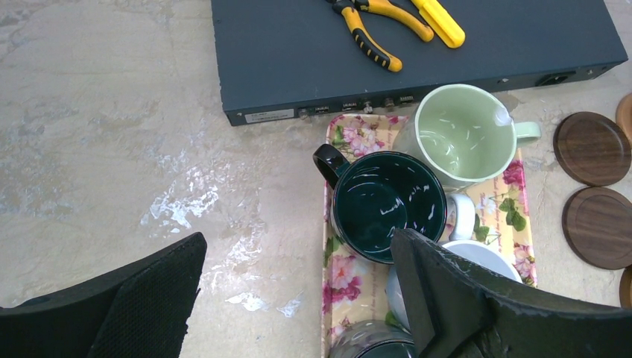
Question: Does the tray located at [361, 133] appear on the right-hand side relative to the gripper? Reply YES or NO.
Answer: YES

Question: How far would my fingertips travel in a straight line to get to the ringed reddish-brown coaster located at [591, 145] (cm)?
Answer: Approximately 39.2 cm.

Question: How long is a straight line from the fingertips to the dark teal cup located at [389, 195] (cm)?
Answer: The fingertips are 18.4 cm from the dark teal cup located at [389, 195].

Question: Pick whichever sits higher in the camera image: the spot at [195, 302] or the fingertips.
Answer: The fingertips are higher in the camera image.

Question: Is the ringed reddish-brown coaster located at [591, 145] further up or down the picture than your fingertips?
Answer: The ringed reddish-brown coaster located at [591, 145] is further up in the picture.

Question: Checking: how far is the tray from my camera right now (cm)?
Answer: Looks like 34.9 cm.

